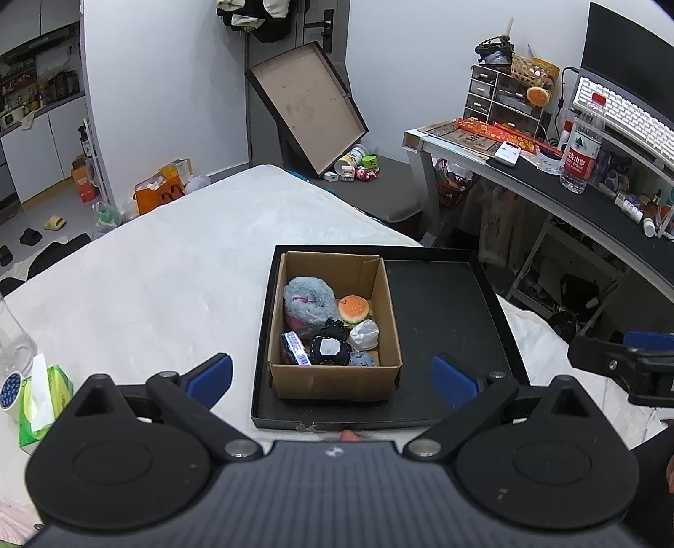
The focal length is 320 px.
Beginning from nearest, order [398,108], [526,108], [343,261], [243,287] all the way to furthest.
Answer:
[343,261] → [243,287] → [526,108] → [398,108]

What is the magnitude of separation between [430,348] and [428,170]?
42.4cm

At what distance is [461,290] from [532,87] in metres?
0.555

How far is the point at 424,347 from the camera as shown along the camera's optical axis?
479 mm

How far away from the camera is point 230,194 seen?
2.648ft

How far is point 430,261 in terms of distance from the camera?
62.6 cm

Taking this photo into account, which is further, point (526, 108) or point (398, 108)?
point (398, 108)

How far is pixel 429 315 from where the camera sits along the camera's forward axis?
1.730ft

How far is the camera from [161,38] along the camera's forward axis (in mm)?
1030

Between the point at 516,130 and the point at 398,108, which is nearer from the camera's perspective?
the point at 516,130

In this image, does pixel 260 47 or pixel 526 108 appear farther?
pixel 260 47

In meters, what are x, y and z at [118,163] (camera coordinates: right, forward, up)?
(-1.117, 1.269, 0.615)

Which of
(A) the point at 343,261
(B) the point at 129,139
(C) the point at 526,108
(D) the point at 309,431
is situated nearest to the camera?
(D) the point at 309,431

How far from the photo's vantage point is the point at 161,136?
136.6 cm

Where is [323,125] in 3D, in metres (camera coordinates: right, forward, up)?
(-0.030, 0.958, 0.521)

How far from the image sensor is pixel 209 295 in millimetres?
538

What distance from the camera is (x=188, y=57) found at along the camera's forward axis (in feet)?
3.962

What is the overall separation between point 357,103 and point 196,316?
41.67 inches

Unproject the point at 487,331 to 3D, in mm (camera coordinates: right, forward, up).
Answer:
(276, 505, -89)

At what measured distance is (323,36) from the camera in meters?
1.042

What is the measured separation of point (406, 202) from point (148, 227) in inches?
28.04

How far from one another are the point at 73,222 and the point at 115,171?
0.576 m

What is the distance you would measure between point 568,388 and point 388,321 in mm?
340
